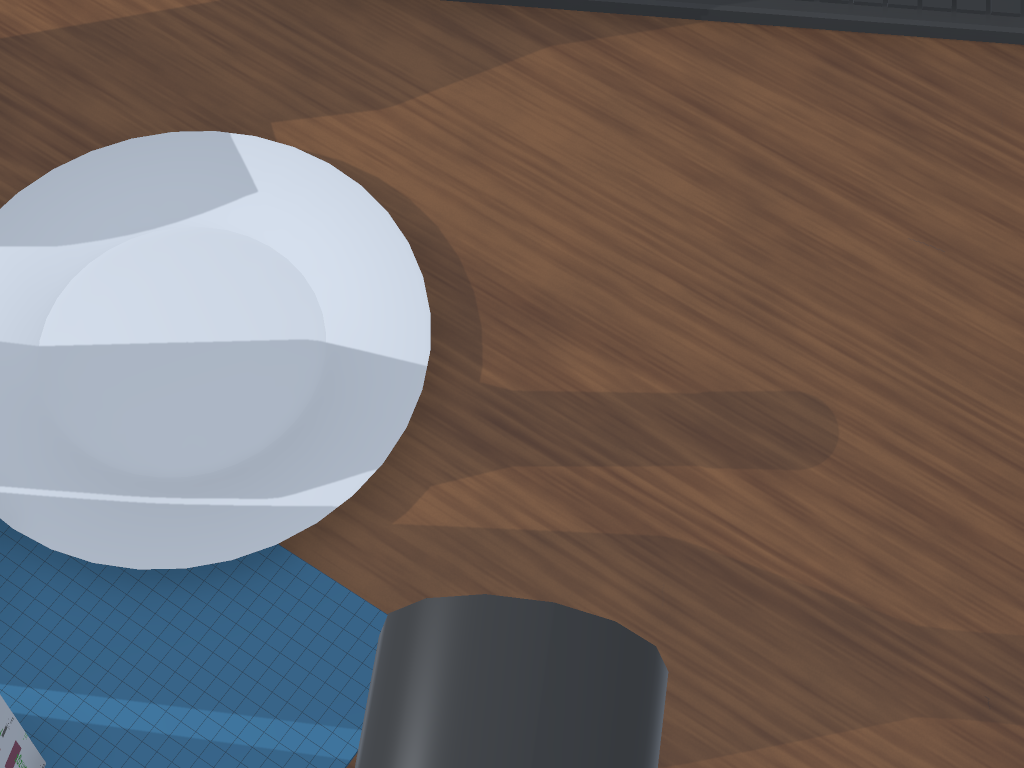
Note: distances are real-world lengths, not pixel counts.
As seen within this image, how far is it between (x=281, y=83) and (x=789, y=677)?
437mm

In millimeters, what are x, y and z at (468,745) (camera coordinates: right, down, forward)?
(-12, 98, 558)

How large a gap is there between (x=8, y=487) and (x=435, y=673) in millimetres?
496

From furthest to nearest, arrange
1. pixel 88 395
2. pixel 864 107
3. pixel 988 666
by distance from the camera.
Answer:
pixel 864 107 > pixel 88 395 > pixel 988 666

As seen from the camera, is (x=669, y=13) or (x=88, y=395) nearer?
(x=88, y=395)

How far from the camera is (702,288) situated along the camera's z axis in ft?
3.547

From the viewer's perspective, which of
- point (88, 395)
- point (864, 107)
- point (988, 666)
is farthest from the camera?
point (864, 107)

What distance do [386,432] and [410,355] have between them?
0.045 meters

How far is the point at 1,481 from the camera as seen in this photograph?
1.016 m

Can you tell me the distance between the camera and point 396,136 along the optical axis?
113.1 centimetres

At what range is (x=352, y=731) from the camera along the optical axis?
96.5cm

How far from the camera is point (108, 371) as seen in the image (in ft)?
3.462

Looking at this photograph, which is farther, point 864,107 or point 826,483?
point 864,107

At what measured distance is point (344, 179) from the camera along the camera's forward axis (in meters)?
1.097

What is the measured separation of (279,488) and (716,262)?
26.2 centimetres

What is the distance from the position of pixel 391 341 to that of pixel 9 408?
0.641 ft

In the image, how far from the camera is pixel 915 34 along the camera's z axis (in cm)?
115.4

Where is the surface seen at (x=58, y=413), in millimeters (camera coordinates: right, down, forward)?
(-230, 15, 1044)

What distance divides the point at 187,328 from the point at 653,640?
0.291 m

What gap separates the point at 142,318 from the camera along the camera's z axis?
3.511ft

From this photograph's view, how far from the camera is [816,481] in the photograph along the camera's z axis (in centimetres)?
102.6

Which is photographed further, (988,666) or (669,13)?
(669,13)

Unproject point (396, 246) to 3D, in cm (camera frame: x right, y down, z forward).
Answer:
(-6.0, -7.2, 107.7)
